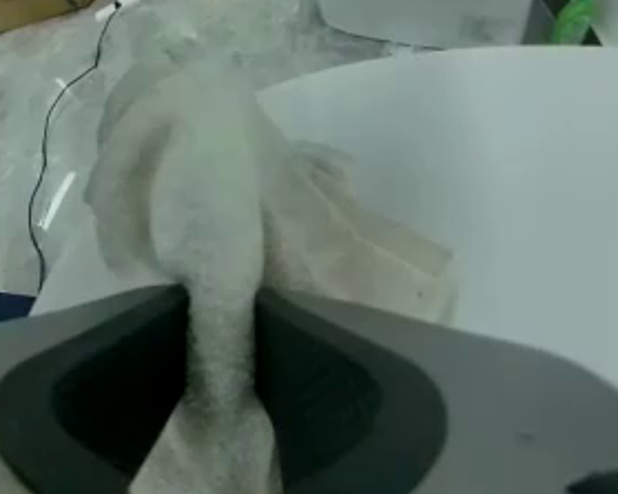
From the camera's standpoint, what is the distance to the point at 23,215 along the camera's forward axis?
2.328 ft

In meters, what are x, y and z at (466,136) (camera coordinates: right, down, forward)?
(0.081, -0.050, 0.161)

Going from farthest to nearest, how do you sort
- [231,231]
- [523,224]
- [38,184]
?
[38,184]
[523,224]
[231,231]

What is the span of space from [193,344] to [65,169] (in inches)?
36.28

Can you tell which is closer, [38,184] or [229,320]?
[229,320]

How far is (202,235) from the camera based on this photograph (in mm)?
104

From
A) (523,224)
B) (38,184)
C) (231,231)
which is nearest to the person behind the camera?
(231,231)

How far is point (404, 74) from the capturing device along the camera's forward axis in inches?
6.79

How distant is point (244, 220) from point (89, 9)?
173.0 cm

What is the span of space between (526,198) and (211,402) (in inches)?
6.04

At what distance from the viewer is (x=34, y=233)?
69.3cm

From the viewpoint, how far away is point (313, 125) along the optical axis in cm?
17.1

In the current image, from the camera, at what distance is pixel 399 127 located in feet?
0.549

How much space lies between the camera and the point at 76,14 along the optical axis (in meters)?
1.066

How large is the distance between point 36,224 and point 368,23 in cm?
105.7

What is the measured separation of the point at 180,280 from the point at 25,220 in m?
0.921

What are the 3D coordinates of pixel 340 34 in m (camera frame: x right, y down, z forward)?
(0.118, -0.589, 0.839)

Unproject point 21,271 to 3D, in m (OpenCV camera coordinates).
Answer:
(-0.682, 0.117, 0.662)

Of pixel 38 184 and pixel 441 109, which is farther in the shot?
pixel 38 184

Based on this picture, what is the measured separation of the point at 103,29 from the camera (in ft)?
3.209

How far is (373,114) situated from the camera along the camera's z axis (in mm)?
170
